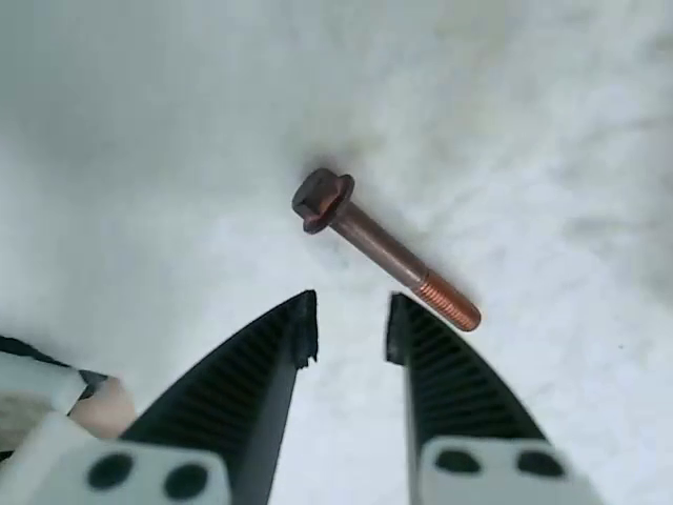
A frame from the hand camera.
the point at [0, 214] distance from lens - 143mm.
estimated 3D distance, the point at [239, 52] to the point at [0, 214] - 88mm.
the point at [85, 274] or the point at [239, 52] nearer camera - The point at [239, 52].
range the point at [574, 415] to the point at [466, 25] - 142mm.
the point at [219, 219] depth (from camera) - 146mm.
distance camera to the point at [59, 185] - 140mm.
depth to the point at [466, 25] - 124mm.
distance between the point at [219, 219] and the point at [59, 185] - 47mm.
